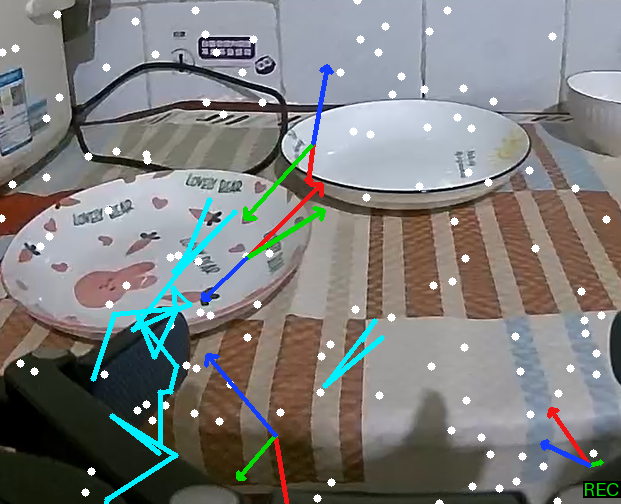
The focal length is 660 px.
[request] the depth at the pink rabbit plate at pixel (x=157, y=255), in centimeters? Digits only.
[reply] 44.0
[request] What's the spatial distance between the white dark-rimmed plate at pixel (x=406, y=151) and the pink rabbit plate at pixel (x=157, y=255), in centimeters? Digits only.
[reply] 24.1
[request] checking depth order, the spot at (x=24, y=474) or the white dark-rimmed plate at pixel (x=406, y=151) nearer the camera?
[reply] spot at (x=24, y=474)
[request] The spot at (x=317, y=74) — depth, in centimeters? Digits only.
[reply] 68.4
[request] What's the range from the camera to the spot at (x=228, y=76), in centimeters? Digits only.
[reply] 69.5
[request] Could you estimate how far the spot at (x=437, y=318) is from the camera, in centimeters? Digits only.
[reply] 36.9
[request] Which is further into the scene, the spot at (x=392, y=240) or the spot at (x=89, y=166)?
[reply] spot at (x=89, y=166)
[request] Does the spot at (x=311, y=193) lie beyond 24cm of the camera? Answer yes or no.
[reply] yes
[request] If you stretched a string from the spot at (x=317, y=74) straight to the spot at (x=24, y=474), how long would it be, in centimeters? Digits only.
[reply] 65.4
